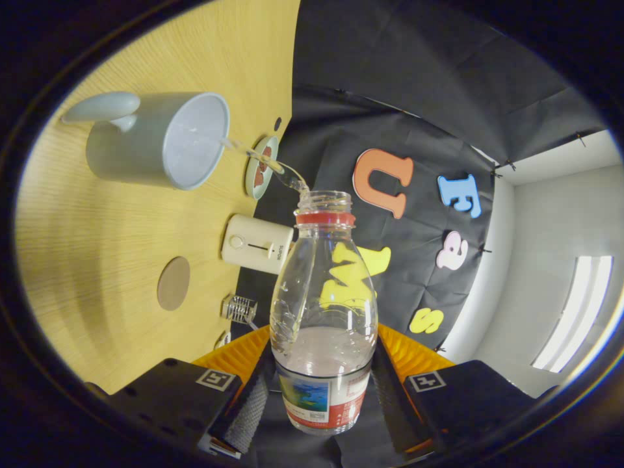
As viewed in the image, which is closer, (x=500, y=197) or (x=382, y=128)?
(x=382, y=128)

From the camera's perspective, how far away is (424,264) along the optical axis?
95.7 cm

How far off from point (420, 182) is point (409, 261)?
17.34 inches

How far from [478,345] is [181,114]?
2.364 meters

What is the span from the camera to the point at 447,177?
93.4 cm

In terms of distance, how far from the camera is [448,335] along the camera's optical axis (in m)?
1.082

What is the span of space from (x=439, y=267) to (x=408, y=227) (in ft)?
1.120

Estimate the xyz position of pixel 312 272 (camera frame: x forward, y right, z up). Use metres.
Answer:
(0.102, 0.000, -0.021)

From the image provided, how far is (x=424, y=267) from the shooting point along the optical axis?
959mm

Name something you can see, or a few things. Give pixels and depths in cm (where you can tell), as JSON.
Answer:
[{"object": "plain white wall", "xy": [559, 214]}, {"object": "wooden table", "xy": [97, 228]}, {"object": "long bright light", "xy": [574, 310]}, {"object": "little white box", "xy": [257, 244], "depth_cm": 44.2}, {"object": "small round dish", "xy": [261, 166]}, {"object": "black cloth wall", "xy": [422, 84]}]

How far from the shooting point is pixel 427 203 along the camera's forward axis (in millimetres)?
922

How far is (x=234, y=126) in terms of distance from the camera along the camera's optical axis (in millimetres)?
336

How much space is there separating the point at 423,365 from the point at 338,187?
2.645ft

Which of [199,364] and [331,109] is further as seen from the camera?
[331,109]

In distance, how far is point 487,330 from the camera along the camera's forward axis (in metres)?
1.235

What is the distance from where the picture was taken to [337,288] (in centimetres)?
9.9

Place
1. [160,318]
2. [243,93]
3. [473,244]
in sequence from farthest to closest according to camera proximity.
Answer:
[473,244] → [243,93] → [160,318]

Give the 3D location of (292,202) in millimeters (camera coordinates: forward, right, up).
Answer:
(793, -75, 136)
